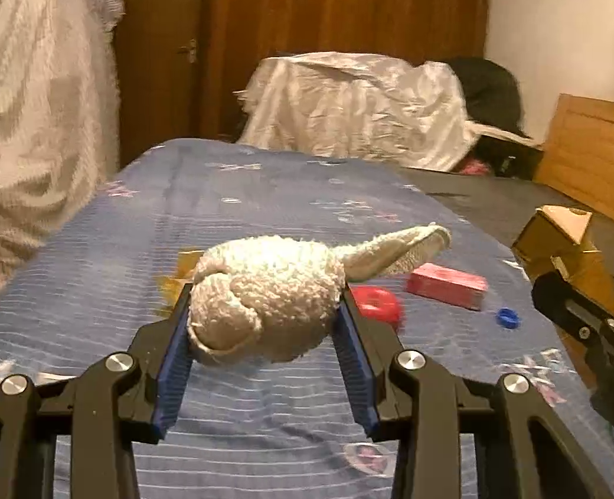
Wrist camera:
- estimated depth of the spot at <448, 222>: 89 cm
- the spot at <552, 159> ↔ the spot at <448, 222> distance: 117 cm
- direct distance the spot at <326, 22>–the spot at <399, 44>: 49 cm
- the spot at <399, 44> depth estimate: 198 cm
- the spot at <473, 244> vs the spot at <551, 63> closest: the spot at <473, 244>
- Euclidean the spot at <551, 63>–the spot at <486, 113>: 56 cm
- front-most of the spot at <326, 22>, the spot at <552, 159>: the spot at <552, 159>
